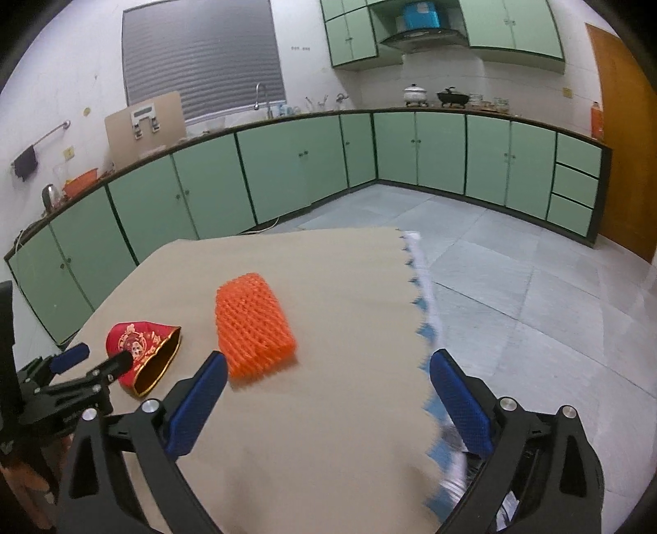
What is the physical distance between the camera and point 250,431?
0.16 meters

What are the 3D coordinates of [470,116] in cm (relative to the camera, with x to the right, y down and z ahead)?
(106.8, -122.5, 137.5)

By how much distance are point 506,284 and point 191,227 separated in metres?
1.78

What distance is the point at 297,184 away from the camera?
180.2 centimetres

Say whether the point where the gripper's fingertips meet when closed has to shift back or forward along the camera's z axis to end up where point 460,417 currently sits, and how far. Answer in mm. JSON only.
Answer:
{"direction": "back", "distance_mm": 54}

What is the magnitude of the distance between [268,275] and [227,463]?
0.787 feet

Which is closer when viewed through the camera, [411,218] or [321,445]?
[321,445]

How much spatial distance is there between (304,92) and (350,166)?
97.4 cm

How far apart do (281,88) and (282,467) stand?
262.4 cm

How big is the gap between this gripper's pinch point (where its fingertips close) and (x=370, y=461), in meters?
0.09

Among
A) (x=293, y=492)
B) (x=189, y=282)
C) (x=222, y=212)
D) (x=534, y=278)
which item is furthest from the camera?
(x=222, y=212)

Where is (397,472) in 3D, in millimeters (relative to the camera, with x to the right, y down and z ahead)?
(44, 124, 122)

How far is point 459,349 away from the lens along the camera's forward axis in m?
0.75

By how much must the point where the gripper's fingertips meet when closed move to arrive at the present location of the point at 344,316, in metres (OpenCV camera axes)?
(0.015, 0.001, 0.120)

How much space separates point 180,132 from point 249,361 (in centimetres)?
175.6

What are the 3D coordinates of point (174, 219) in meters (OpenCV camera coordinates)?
(-0.944, -0.369, 1.304)

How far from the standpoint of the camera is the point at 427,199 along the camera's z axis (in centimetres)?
193.9

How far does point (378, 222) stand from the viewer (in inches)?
64.41

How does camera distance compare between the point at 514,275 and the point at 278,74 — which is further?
the point at 278,74

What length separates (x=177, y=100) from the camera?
113.5 centimetres

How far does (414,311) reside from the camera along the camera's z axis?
23.5 cm

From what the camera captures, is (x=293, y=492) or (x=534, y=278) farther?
(x=534, y=278)

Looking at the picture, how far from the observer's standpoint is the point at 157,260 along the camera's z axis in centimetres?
45.1

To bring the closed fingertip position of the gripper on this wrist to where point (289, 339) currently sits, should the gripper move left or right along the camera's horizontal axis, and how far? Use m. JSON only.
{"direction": "left", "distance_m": 0.034}

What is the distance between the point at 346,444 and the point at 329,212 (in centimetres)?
186.8

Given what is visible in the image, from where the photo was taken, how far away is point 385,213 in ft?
5.74

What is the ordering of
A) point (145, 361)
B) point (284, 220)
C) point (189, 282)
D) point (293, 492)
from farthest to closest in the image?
point (284, 220) → point (189, 282) → point (145, 361) → point (293, 492)
